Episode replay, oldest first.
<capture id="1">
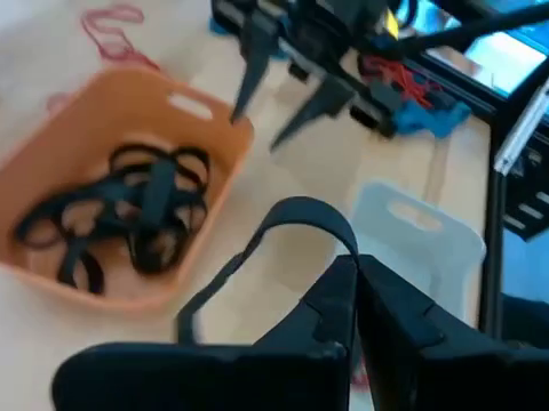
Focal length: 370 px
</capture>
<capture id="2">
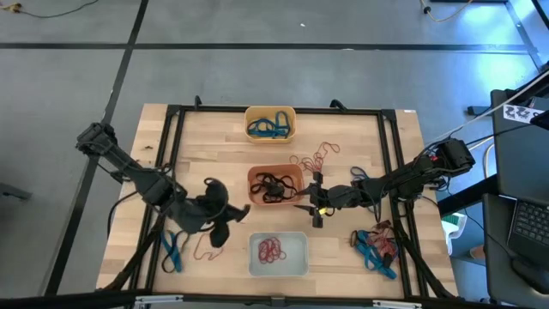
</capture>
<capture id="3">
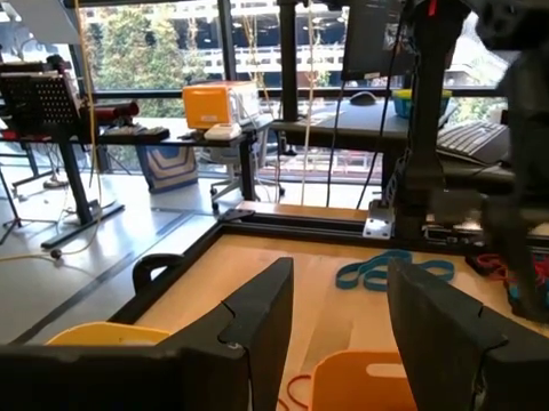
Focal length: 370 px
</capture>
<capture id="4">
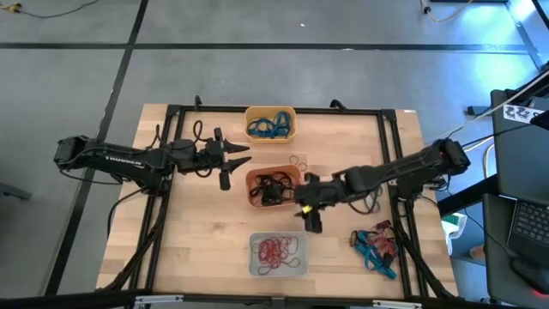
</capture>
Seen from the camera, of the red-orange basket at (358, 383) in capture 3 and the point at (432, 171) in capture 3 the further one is the point at (432, 171) in capture 3.
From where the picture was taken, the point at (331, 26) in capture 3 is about 289 cm away.
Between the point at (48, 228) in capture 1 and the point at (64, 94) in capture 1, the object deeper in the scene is the point at (64, 94) in capture 1.
